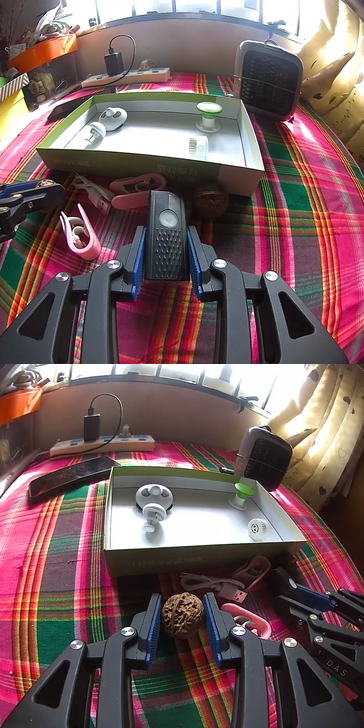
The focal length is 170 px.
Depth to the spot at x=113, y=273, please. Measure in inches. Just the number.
3
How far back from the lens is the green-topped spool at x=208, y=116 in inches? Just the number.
8
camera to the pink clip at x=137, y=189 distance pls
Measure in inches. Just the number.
5
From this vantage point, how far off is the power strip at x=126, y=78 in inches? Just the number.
15
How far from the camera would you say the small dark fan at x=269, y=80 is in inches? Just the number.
8
